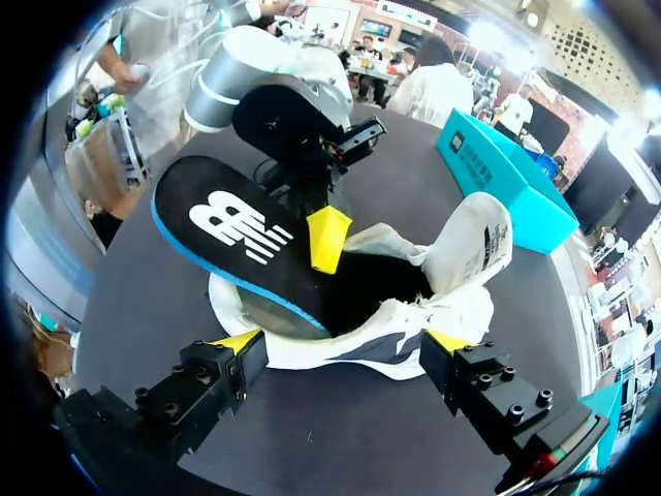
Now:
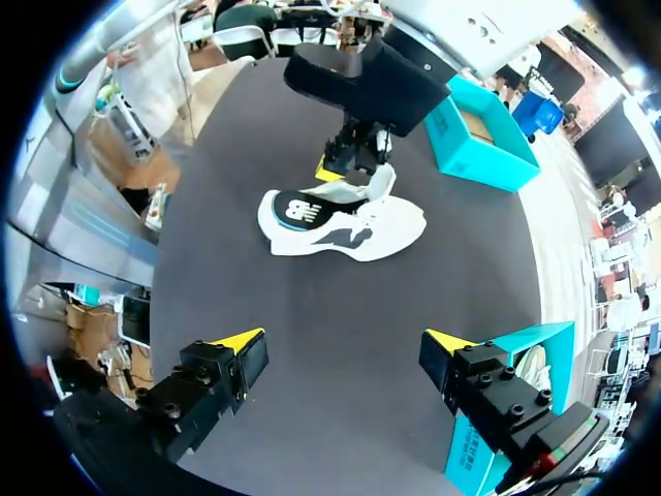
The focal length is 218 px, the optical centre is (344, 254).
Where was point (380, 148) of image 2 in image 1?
moved
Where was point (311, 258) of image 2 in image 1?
[312, 375]
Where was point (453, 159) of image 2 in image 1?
hidden
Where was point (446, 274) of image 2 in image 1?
hidden
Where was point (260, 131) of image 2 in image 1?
[248, 161]
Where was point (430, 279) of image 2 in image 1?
hidden
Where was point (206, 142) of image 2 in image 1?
hidden
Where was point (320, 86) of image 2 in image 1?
moved
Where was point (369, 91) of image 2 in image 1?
moved
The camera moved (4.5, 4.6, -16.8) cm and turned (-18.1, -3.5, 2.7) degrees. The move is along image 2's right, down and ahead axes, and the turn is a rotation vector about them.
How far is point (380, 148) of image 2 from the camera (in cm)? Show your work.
Same point in image 1: it moved, so can't triangulate
Estimated depth ≈ 15.6 cm
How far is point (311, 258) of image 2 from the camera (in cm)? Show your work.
Same point in image 1: (312, 375)
Lens distortion: too large to triangulate
Estimated depth ≈ 38.1 cm
